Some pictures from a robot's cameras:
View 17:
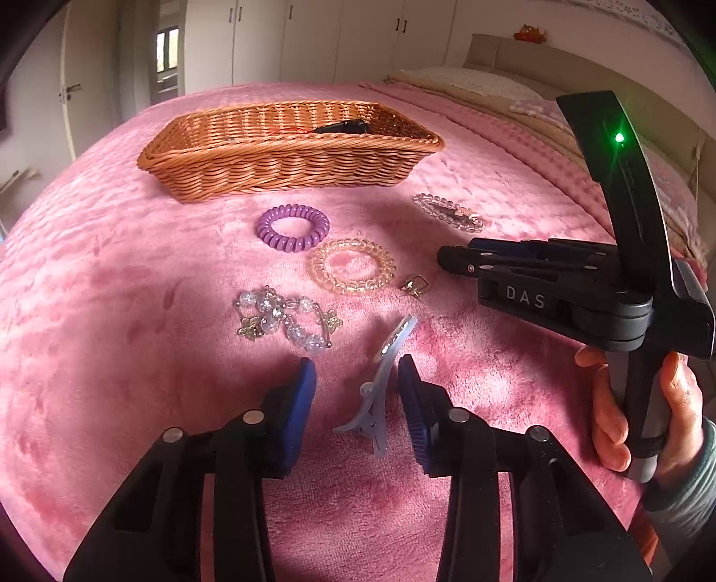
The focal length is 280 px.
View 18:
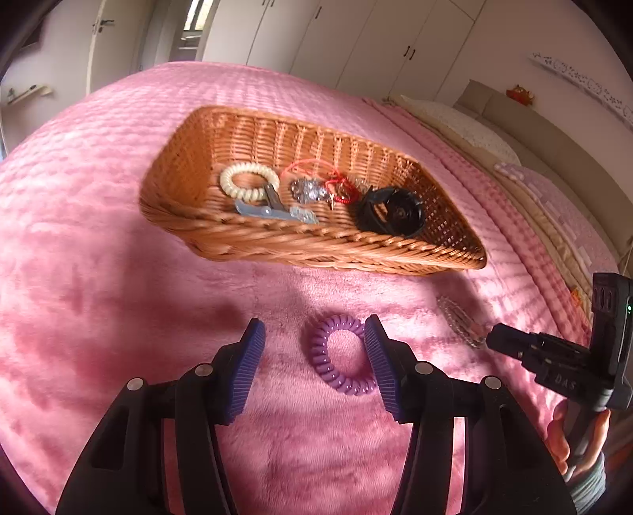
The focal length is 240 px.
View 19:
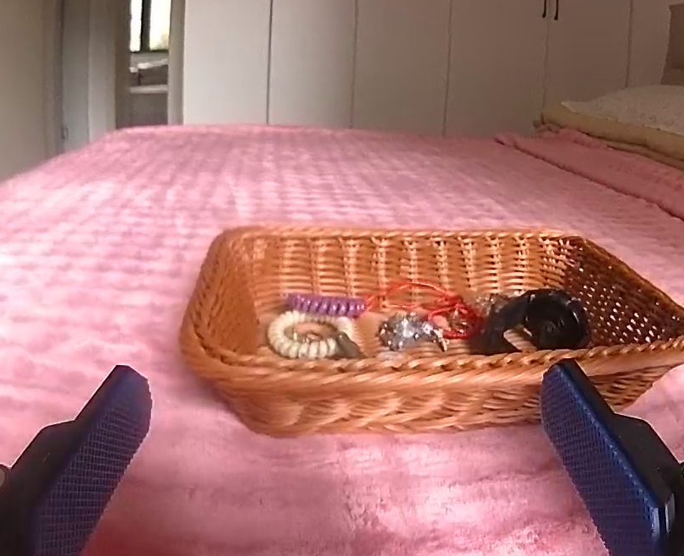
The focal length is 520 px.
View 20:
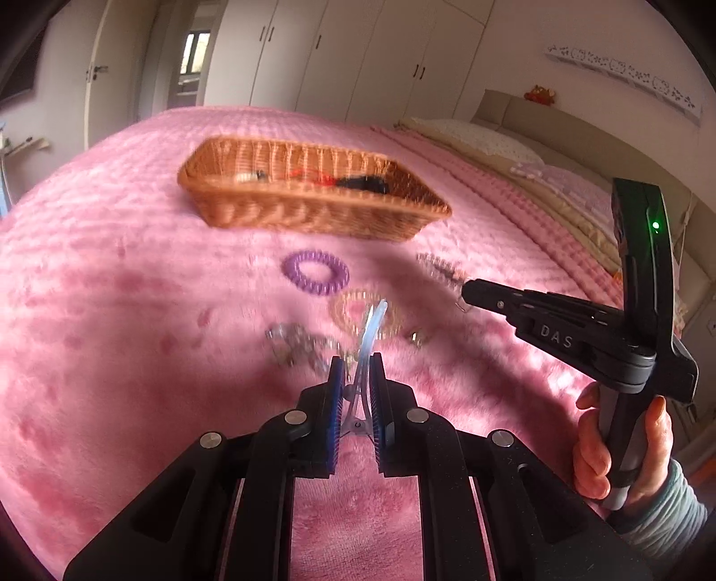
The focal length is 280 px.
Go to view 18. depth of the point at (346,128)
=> roughly 50.4 cm
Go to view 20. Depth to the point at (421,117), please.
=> roughly 199.5 cm
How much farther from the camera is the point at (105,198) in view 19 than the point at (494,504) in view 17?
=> 59.0 cm
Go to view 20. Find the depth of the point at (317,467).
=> roughly 6.1 cm
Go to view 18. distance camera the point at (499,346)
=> roughly 16.5 cm
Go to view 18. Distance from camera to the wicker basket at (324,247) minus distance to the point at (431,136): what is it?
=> roughly -75.9 cm
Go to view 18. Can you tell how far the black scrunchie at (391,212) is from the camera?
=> roughly 23.5 cm
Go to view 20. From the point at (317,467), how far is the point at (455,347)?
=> roughly 16.9 cm
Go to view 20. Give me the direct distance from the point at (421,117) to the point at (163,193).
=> roughly 239.1 cm
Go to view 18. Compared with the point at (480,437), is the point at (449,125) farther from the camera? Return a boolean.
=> true
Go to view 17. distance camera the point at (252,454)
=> roughly 6.4 cm
